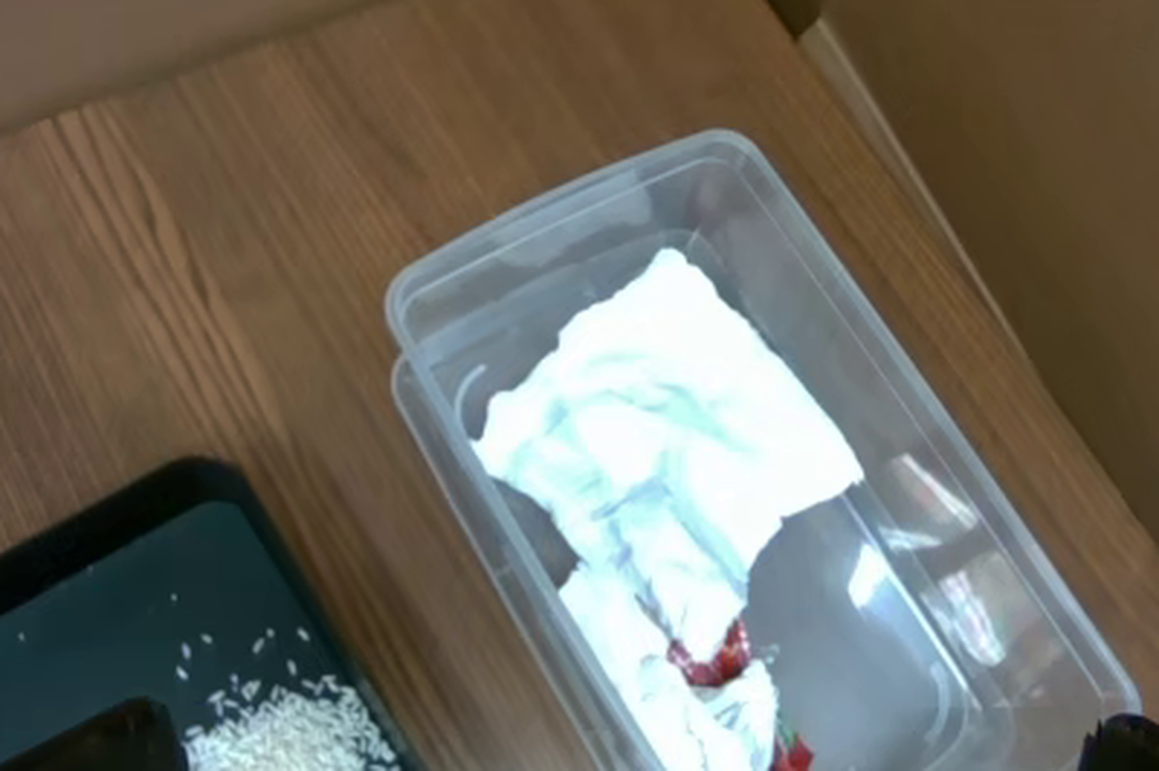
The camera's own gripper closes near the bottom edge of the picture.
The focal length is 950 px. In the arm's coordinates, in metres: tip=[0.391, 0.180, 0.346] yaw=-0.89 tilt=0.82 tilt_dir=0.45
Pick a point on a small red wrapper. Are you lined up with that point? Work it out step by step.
Small red wrapper: pixel (789, 769)
Where the gripper would land if lowered straight down: (449, 748)
Error right in the image ≈ 0.151 m
Error up in the image ≈ -0.008 m
Image right, in the arm's axes = (cos(yaw), sin(yaw)) = (cos(-0.89), sin(-0.89)) = (0.629, -0.777)
Image up, in the arm's axes = (-sin(yaw), cos(yaw)) = (0.777, 0.629)
Move = error right × image right + error up × image up = 0.151 × (0.629, -0.777) + (-0.008) × (0.777, 0.629) = (0.089, -0.122) m
Target = tip + move = (0.391, 0.180) + (0.089, -0.122) = (0.480, 0.058) m
Length of the move = √(0.089² + (-0.122)²) = 0.151 m
Lined up (within 0.02 m)? 0.151 ≥ 0.02, so no
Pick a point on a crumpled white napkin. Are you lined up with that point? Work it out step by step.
Crumpled white napkin: pixel (664, 447)
Where the gripper would land if lowered straight down: (449, 748)
Error right in the image ≈ 0.089 m
Error up in the image ≈ 0.135 m
Image right, in the arm's axes = (cos(yaw), sin(yaw)) = (cos(-0.89), sin(-0.89)) = (0.629, -0.777)
Image up, in the arm's axes = (-sin(yaw), cos(yaw)) = (0.777, 0.629)
Move = error right × image right + error up × image up = 0.089 × (0.629, -0.777) + 0.135 × (0.777, 0.629) = (0.161, 0.016) m
Target = tip + move = (0.391, 0.180) + (0.161, 0.016) = (0.552, 0.196) m
Length of the move = √(0.161² + 0.016²) = 0.162 m
Lined up (within 0.02 m)? 0.162 ≥ 0.02, so no
